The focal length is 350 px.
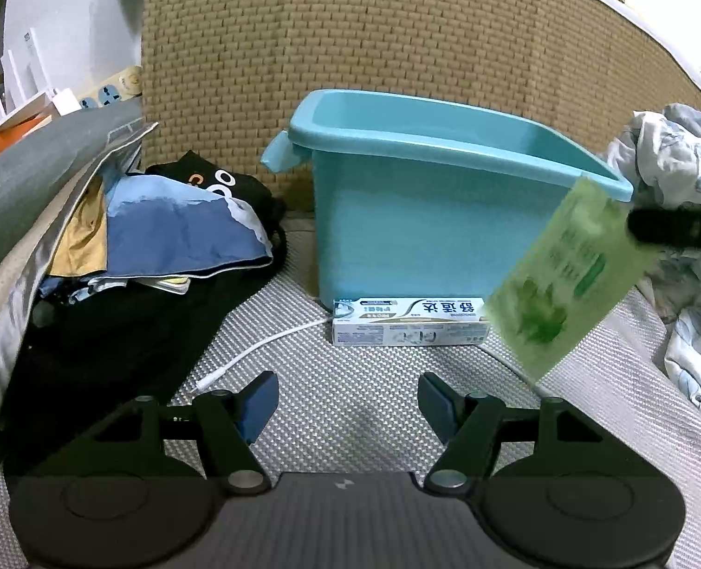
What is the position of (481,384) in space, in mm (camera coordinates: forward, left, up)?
(235, -96, -73)

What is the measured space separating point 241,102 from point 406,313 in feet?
1.113

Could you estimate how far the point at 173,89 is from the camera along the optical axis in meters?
0.366

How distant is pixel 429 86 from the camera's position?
0.387 meters

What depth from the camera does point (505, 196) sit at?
208 millimetres

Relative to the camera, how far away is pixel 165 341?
8.66 inches

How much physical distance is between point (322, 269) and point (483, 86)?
0.343m

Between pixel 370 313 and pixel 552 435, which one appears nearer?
pixel 552 435

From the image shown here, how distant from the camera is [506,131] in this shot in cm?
32.4

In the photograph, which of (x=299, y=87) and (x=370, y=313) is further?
(x=299, y=87)

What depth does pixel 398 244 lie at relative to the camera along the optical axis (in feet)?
0.782

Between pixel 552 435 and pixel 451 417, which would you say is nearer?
pixel 552 435

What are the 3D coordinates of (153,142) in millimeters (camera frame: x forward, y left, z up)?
(395, 270, 198)

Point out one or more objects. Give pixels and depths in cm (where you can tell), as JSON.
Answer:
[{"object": "white cable", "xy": [238, 358]}, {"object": "woven headboard", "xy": [399, 53], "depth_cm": 36.5}, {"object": "white toothpaste box", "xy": [408, 321], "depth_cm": 25.0}, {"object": "flat green wipes packet", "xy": [568, 272]}, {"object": "crumpled floral quilt", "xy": [681, 157]}, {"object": "teal tub", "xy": [426, 228], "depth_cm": 22.9}]

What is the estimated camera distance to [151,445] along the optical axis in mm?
63

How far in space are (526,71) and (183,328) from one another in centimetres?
51.1

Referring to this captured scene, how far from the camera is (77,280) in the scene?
0.639ft

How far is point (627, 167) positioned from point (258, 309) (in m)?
0.454
